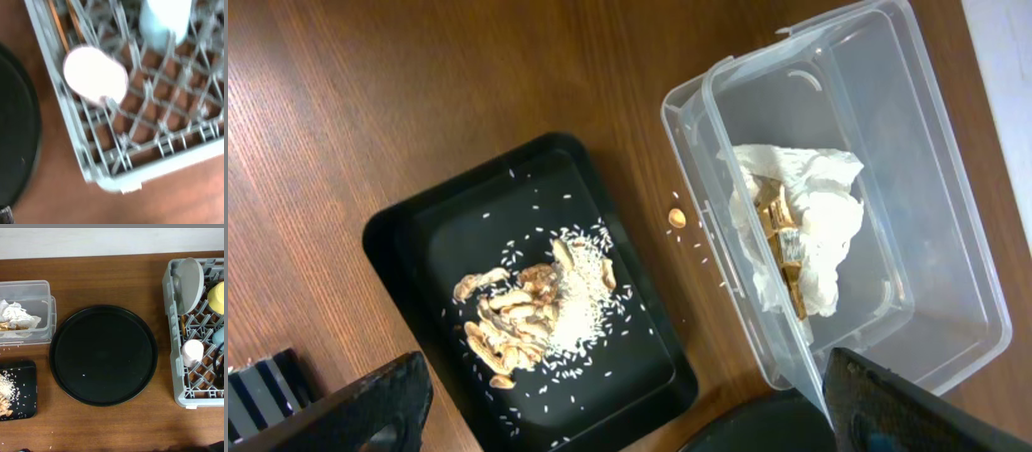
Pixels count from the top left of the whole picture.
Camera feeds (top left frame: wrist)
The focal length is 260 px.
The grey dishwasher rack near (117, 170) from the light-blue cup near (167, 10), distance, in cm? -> 23.5 centimeters
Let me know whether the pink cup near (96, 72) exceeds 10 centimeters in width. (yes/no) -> No
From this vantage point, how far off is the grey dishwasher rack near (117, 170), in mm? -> 399 millimeters
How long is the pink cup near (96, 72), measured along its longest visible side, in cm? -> 10.0 centimeters
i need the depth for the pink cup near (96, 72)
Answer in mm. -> 321 millimeters
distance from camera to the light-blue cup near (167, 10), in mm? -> 319 millimeters
